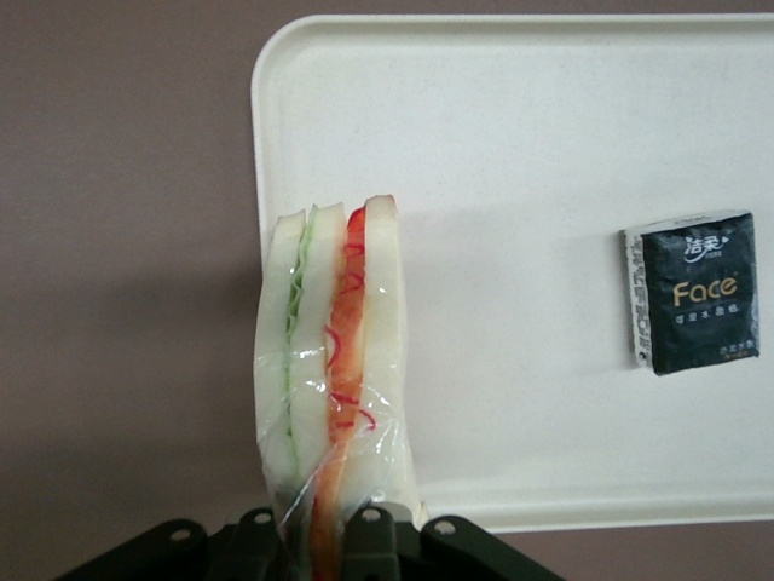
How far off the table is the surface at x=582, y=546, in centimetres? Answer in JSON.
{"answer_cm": 0.0}

